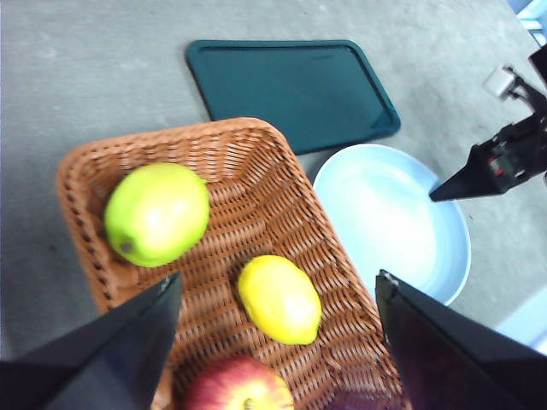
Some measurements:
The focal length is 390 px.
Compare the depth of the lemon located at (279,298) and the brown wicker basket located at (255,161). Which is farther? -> the brown wicker basket
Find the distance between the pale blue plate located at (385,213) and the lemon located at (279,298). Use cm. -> 22.0cm
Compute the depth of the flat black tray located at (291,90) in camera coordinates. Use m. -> 0.493m
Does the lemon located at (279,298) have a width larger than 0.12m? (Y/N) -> N
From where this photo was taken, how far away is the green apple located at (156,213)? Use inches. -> 10.8in
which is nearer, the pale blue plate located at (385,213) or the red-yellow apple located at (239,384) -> the red-yellow apple
